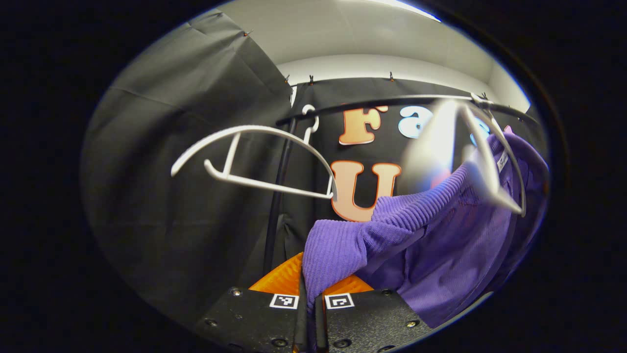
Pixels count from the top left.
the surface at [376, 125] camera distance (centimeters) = 68.8
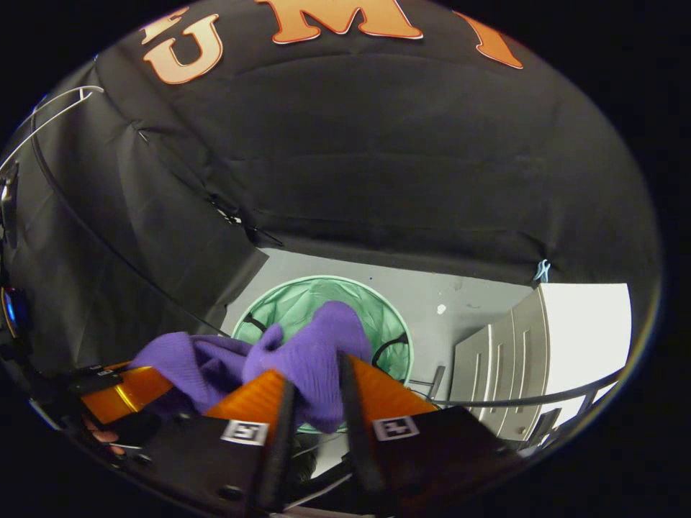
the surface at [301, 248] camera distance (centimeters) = 105.0
